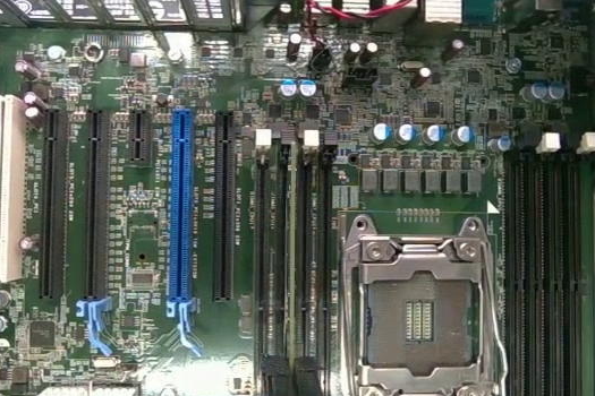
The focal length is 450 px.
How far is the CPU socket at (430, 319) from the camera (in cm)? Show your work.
Physical span ~ 7.8 cm
Opposite edges: (340, 318), (497, 321)
Span in pixels = sqrt((497 - 340)**2 + (321 - 318)**2) = 157 px
Distance from the camera = focal length * physical span / span in pixels = 450 * 7.8 / 157 = 22.4 cm
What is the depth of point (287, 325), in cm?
21.6
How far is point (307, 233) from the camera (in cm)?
22.0
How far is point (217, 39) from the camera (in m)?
0.22
